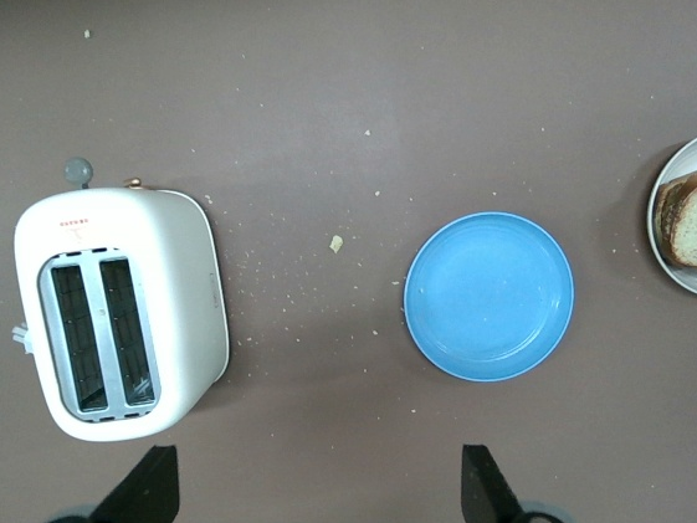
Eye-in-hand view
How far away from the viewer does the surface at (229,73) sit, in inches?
21.4 inches

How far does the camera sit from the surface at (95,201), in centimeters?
40.0 centimeters

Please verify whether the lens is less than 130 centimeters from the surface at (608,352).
yes

